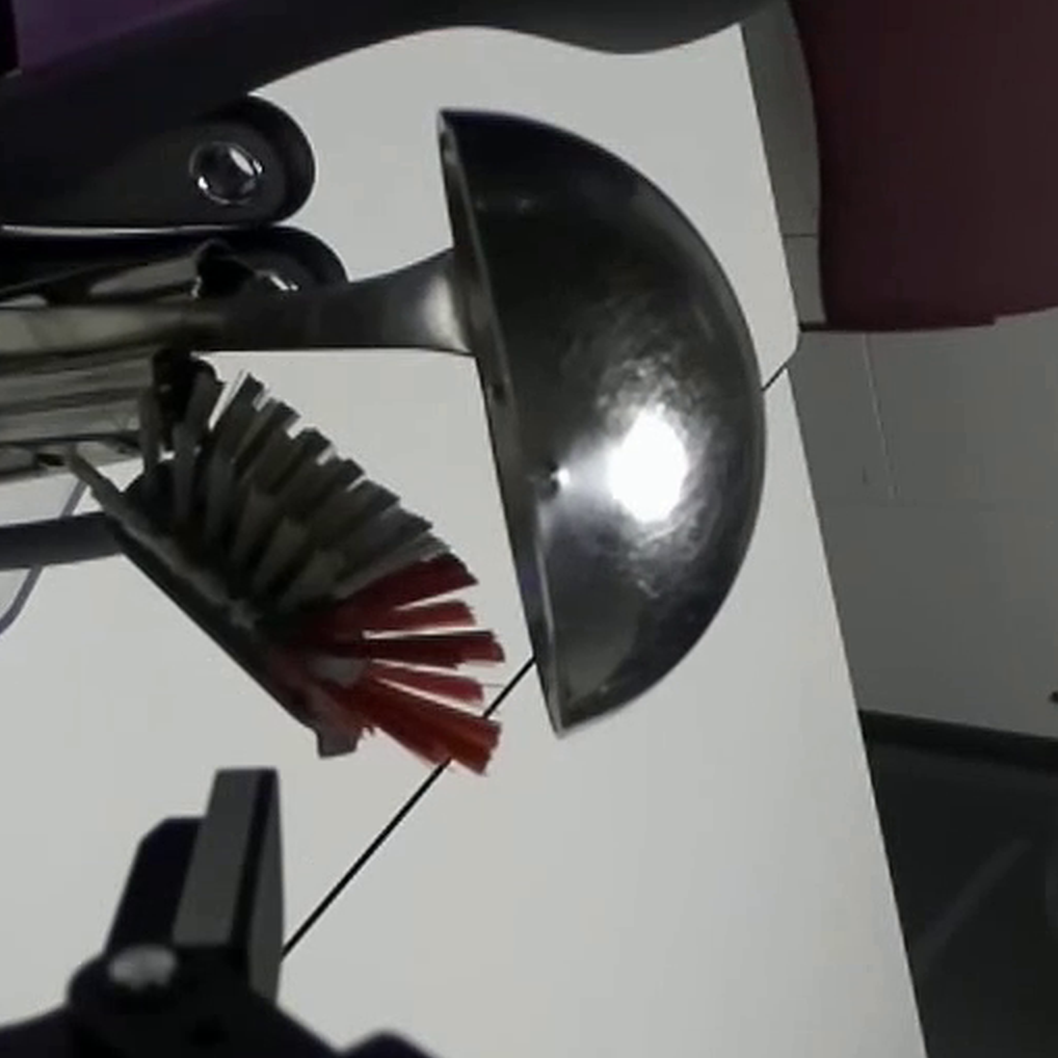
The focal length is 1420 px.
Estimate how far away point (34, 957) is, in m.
0.490
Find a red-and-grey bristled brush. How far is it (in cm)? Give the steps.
Location: (316, 578)
Edges: (147, 409), (491, 753)
Apparent size = sqrt((491 - 147)^2 + (753 - 409)^2) = 486 px
True size: about 8.5 cm
Depth = focal length * true size / apparent size = 1420 * 8.5 / 486 = 24.8 cm
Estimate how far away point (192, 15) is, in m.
0.223
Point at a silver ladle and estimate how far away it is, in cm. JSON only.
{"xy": [574, 292], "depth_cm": 17.2}
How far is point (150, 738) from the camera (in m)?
0.518
